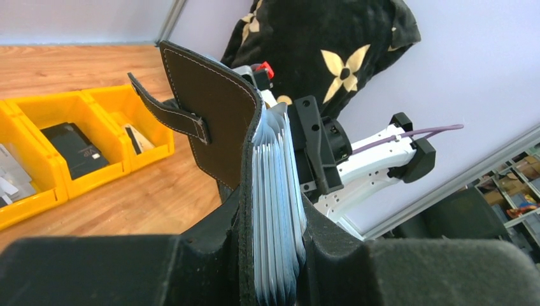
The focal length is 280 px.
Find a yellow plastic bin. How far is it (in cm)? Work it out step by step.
Position in the image: (117, 99)
Edges: (112, 87), (157, 160)
Size in the image = √((157 − 112)² + (160 − 87)²) = 86 px
Actual size ≈ 18.5 cm
Depth = focal length × actual size / size in the image = 280 × 18.5 / 86 = 60.2 cm
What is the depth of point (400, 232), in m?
2.333
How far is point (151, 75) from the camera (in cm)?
82.5
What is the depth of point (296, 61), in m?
0.650
